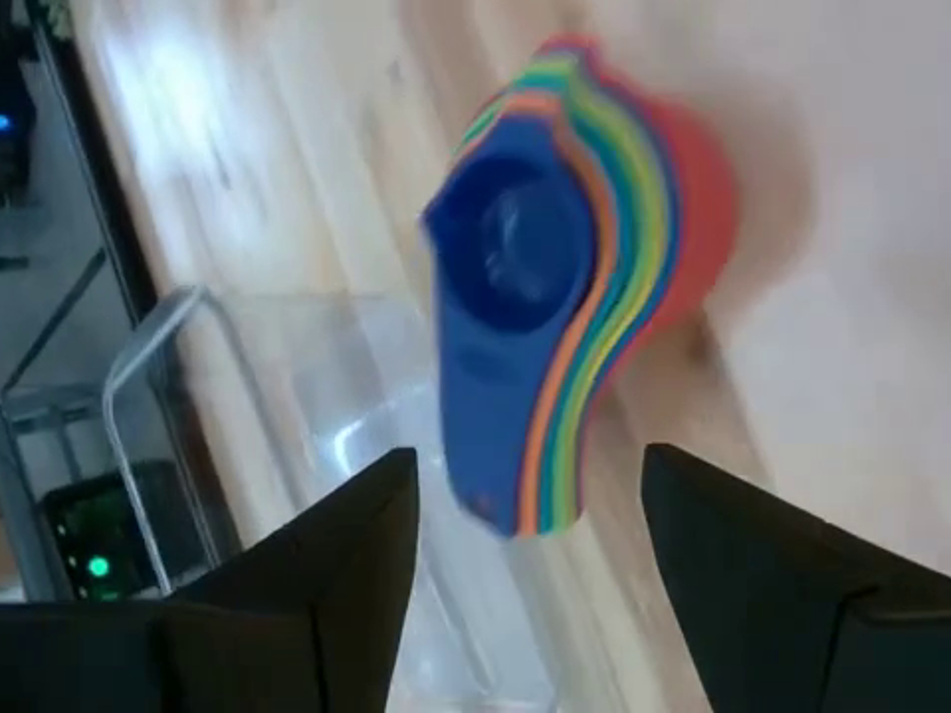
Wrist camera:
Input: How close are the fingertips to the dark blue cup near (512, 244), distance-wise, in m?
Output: 0.091 m
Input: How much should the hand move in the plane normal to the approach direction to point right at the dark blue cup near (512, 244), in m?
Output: 0.002 m right, then 0.025 m up
